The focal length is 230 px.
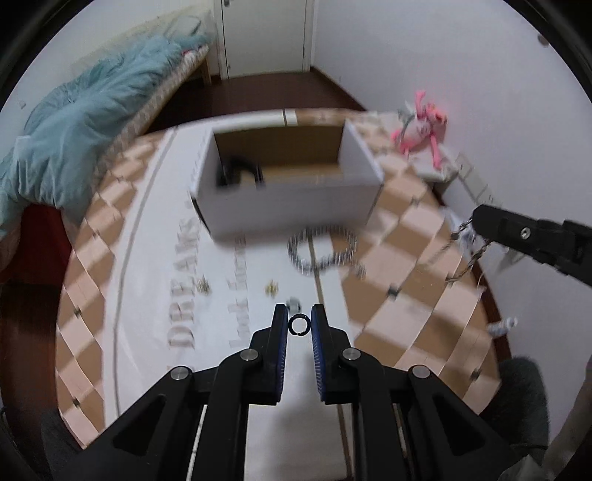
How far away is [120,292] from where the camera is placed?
0.657 feet

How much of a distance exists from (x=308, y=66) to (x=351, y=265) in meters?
2.533

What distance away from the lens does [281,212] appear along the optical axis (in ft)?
0.727

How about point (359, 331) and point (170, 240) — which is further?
point (170, 240)

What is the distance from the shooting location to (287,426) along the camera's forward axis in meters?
0.150

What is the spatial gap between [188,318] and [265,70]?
252.0 centimetres

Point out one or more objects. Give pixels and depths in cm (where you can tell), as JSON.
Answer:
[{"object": "small black ring", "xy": [299, 324]}, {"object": "checked tablecloth", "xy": [407, 259], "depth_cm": 23.7}, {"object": "thick silver chain bracelet", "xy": [322, 251]}, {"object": "open white cardboard box", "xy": [292, 206], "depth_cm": 21.6}]

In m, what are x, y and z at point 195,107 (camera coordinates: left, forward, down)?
(0.788, 1.359, -1.106)

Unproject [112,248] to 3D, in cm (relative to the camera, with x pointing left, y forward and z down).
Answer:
(24.7, 22.8, -0.3)

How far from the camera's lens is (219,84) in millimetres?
1647

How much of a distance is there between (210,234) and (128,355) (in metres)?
0.162

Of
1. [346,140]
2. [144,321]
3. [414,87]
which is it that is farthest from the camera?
[414,87]

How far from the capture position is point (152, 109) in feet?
1.791

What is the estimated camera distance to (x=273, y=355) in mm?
83

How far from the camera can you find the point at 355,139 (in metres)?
0.240

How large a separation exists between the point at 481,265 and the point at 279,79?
84.68 inches

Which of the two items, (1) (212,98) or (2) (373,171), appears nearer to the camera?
(2) (373,171)

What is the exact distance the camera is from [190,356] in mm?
176
